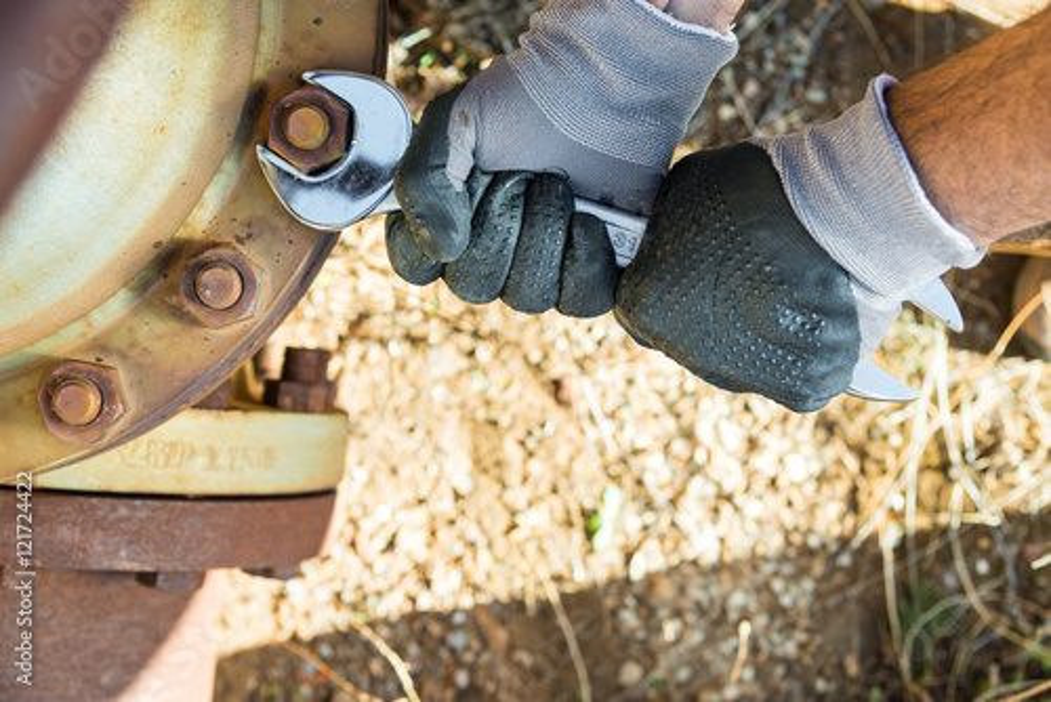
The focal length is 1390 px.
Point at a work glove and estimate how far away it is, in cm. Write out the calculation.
Location: (789, 257)
Edge pixels: (637, 337), (919, 186)
Apparent size = √((919 - 637)² + (337 - 186)²) = 320 px
True size ≈ 14.8 cm
Depth = focal length × true size / apparent size = 1390 × 14.8 / 320 = 64.3 cm
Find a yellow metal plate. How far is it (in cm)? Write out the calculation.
Location: (219, 457)
Edge pixels: (34, 478), (345, 444)
Apparent size = √((345 - 34)² + (478 - 444)²) = 313 px
True size ≈ 15.4 cm
Depth = focal length × true size / apparent size = 1390 × 15.4 / 313 = 68.4 cm
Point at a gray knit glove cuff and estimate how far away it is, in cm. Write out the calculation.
Location: (869, 209)
Edge pixels: (825, 125), (909, 291)
Apparent size = √((909 - 825)² + (291 - 125)²) = 186 px
True size ≈ 8.3 cm
Depth = focal length × true size / apparent size = 1390 × 8.3 / 186 = 62.0 cm
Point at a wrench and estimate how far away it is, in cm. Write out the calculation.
Location: (377, 198)
Edge pixels: (257, 148), (957, 331)
Apparent size = √((957 - 257)² + (331 - 148)²) = 724 px
True size ≈ 32.0 cm
Depth = focal length × true size / apparent size = 1390 × 32.0 / 724 = 61.4 cm
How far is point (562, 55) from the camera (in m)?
0.66
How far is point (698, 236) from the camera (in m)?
0.65
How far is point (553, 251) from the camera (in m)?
0.65
